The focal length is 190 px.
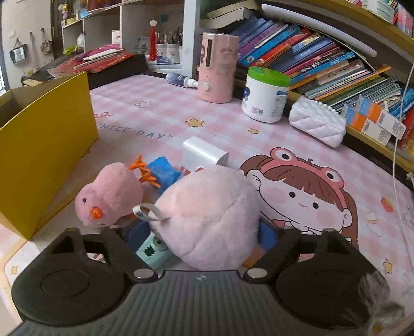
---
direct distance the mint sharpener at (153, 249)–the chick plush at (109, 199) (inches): 2
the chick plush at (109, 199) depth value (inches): 6
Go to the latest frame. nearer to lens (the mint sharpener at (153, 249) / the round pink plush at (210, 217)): round pink plush
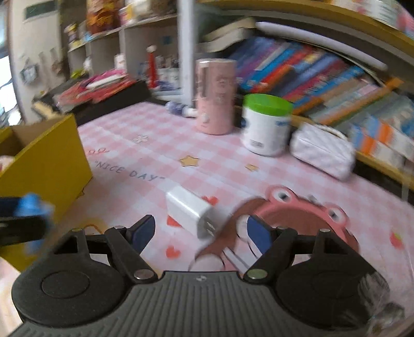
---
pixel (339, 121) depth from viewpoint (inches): 14
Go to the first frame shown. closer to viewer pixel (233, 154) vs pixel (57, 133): pixel (57, 133)
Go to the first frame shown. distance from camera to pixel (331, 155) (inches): 12
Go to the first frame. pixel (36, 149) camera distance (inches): 6
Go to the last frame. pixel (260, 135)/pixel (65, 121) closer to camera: pixel (65, 121)
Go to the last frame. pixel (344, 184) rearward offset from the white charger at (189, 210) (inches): 4
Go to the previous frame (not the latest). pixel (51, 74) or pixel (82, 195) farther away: pixel (51, 74)
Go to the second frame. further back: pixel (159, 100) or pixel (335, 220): pixel (159, 100)
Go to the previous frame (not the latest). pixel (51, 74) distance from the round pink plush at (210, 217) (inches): 33
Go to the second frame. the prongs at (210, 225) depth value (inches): 9
